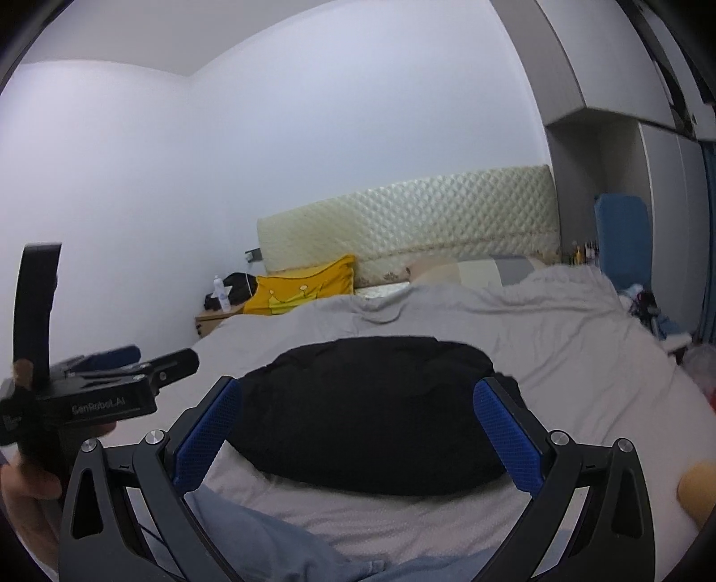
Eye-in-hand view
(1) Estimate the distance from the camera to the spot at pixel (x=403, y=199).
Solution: 136 cm
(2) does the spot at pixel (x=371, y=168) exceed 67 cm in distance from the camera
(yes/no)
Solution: yes
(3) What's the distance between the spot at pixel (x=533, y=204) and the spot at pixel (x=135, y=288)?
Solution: 220 cm
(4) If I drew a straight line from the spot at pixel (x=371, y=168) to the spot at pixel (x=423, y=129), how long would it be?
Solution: 37 cm
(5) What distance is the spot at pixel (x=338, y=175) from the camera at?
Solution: 147 cm
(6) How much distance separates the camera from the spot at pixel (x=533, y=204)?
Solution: 114 cm
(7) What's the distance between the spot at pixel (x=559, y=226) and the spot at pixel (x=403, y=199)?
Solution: 88 cm
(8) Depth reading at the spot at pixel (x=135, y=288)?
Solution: 118 cm
